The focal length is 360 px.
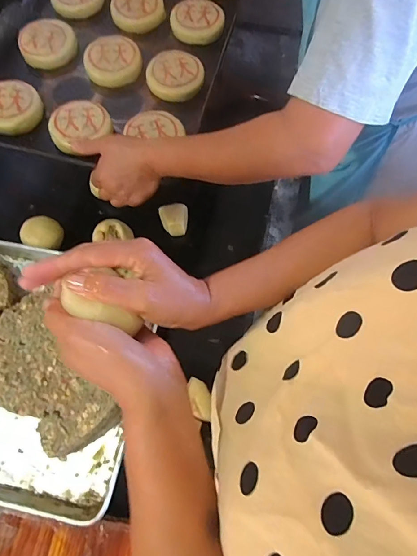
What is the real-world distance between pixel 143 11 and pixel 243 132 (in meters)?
0.422

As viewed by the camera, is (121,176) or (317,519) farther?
(121,176)

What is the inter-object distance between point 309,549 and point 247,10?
1.288 metres

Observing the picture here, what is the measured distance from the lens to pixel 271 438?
24.4 centimetres

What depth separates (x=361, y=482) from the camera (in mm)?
180

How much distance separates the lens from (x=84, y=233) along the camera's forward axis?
76.0 centimetres

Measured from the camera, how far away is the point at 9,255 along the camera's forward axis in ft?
2.361

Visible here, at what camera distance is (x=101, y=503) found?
0.548m

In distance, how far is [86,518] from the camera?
1.705 feet

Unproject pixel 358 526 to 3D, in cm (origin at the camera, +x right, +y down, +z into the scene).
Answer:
(7.2, 11.9, 17.3)

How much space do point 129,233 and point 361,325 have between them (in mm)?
535

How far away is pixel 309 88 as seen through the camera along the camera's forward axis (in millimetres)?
403

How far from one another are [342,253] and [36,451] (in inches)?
22.41

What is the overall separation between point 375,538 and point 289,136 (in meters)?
0.384

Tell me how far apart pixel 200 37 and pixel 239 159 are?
36.8 centimetres

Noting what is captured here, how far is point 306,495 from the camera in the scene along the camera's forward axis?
20.2cm

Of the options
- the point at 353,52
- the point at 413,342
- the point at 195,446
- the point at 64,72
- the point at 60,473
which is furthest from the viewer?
the point at 64,72

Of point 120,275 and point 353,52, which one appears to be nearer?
point 120,275

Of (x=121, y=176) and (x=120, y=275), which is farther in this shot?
(x=121, y=176)

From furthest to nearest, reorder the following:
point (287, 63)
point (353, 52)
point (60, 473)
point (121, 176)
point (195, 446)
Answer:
point (287, 63)
point (60, 473)
point (121, 176)
point (353, 52)
point (195, 446)

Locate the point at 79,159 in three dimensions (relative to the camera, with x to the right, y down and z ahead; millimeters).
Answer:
(-199, -183, 554)

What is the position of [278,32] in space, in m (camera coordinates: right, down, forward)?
(0.190, -0.663, 0.968)

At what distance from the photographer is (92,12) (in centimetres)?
69.7
